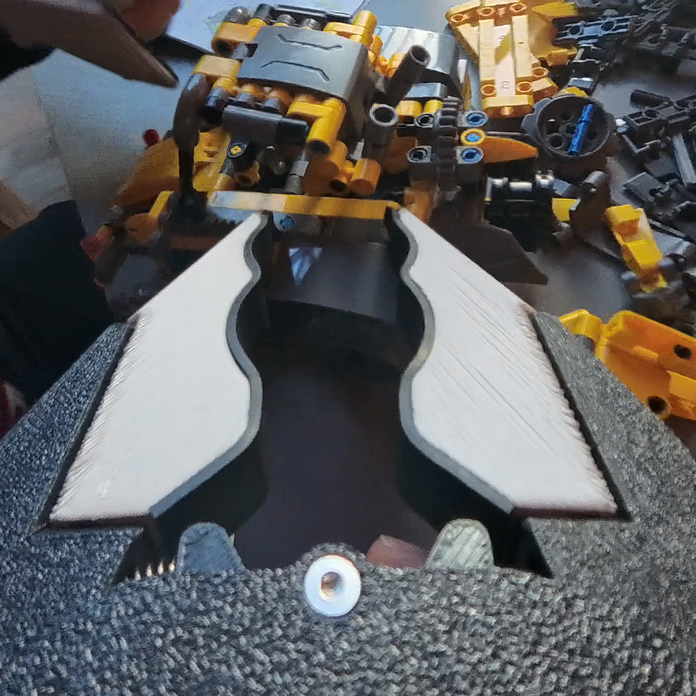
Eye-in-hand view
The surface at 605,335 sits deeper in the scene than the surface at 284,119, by 1.2 in.
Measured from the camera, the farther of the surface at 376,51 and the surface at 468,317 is the surface at 376,51.
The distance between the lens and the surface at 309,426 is 7.5 in.
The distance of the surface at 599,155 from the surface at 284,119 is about 5.6 in.
